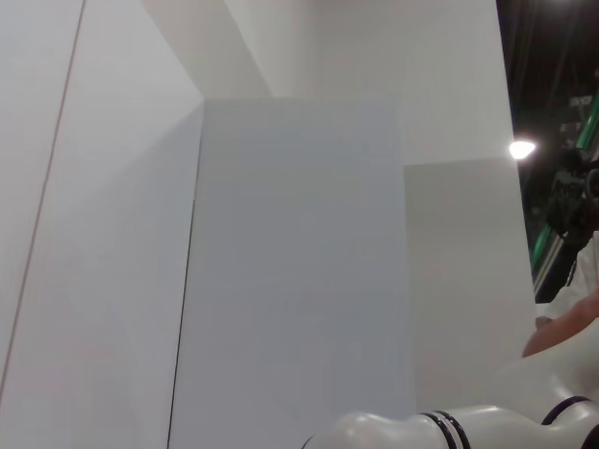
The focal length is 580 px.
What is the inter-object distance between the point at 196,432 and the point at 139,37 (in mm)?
640

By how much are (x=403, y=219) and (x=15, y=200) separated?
0.64 m

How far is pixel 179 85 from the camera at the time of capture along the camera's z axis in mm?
1086

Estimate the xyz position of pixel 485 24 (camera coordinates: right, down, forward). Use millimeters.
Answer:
(725, -783, 2328)

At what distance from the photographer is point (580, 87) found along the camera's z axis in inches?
178.54

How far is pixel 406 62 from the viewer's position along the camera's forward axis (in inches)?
91.52

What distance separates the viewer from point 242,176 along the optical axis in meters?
1.13

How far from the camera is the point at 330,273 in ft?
3.35

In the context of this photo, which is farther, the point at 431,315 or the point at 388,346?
the point at 431,315

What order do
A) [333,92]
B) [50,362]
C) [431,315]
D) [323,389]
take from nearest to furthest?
[50,362] → [323,389] → [431,315] → [333,92]

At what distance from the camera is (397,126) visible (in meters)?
1.13

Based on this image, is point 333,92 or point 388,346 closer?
point 388,346

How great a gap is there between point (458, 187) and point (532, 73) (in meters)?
2.87

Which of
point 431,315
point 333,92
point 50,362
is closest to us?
point 50,362

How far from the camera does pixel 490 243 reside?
1.92 m

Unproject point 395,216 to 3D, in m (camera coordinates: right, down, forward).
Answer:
(0.172, -0.014, 1.049)

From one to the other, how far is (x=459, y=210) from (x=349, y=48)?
0.86 metres

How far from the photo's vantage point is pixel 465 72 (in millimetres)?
2247

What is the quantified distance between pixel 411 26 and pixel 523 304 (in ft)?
4.01

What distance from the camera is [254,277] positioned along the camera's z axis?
3.408 ft

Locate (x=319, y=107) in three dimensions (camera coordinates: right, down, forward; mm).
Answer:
(40, -234, 1171)

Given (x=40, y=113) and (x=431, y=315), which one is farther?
(x=431, y=315)

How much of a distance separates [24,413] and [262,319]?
17.49 inches
